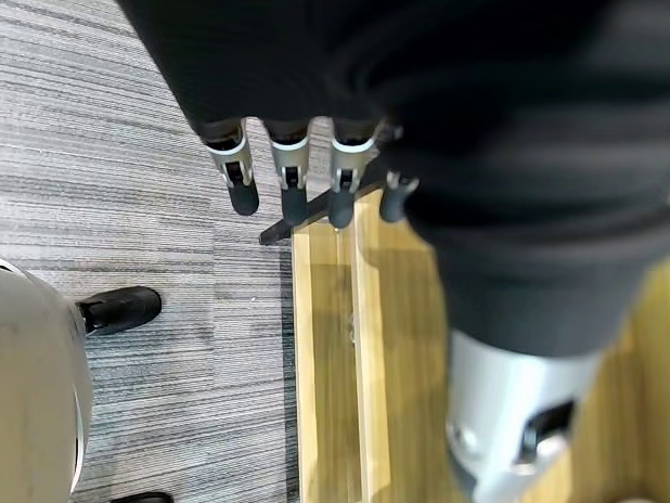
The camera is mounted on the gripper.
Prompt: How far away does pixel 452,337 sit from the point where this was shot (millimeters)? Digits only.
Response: 73

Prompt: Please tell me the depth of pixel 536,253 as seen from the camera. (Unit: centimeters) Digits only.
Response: 5.6

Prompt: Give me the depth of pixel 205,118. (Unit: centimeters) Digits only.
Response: 8.6

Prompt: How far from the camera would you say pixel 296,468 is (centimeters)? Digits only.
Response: 63.9

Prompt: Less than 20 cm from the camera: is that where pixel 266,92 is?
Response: yes

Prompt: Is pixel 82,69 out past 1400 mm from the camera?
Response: no

